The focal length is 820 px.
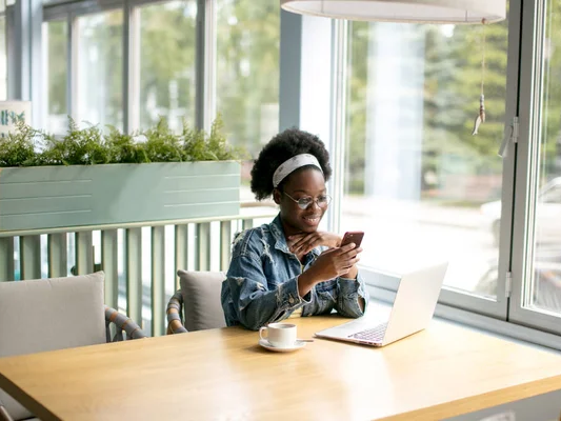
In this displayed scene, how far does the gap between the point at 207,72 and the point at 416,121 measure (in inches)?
61.5

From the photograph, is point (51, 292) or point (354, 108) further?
point (354, 108)

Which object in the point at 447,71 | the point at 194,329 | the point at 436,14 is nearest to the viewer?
the point at 436,14

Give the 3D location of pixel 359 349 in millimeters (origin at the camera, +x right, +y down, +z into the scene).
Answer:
(219, 387, 2281)

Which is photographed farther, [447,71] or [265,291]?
[447,71]

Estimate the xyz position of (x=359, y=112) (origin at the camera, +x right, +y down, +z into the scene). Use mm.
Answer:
(375, -467, 3904)

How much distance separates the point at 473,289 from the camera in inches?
131

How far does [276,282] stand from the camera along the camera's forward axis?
260 cm

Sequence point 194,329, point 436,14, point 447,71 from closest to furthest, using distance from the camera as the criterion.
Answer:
1. point 436,14
2. point 194,329
3. point 447,71

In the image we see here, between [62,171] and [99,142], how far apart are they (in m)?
0.19

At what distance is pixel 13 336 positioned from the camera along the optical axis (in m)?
2.58

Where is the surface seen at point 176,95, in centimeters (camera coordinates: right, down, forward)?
(-64, -71, 505)

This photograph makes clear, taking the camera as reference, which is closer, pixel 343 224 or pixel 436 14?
pixel 436 14

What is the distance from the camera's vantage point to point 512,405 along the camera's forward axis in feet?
9.57

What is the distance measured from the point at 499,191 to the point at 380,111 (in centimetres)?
83

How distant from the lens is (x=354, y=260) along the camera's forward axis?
238 cm

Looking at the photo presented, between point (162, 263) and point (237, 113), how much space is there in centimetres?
141

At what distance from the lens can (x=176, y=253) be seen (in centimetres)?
346

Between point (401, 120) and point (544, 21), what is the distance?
872mm

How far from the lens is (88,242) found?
3.22 metres

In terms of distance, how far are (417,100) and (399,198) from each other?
442 millimetres

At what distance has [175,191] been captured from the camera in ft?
11.1

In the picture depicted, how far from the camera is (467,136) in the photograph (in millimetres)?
3315
